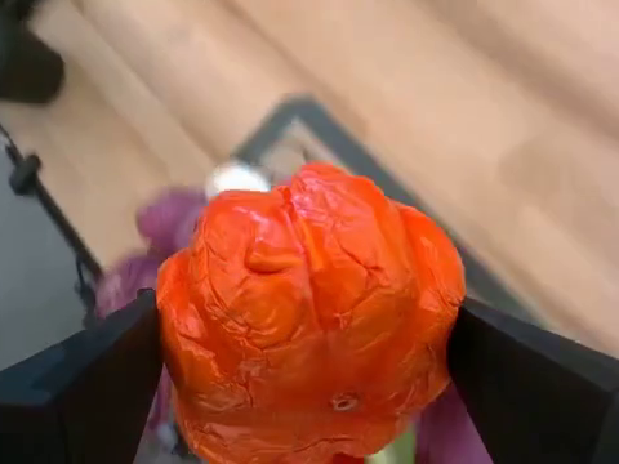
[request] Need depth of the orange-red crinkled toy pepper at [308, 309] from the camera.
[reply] 0.083 meters
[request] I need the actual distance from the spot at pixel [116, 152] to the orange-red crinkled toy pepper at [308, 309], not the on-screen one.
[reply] 0.485 meters
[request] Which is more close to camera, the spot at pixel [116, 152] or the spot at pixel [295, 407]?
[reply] The spot at pixel [295, 407]
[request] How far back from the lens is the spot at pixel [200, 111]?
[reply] 0.462 meters
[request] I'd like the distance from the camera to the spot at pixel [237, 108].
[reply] 0.450 meters
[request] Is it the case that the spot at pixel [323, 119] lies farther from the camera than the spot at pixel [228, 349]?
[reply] Yes
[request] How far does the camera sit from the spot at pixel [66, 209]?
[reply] 0.509 meters
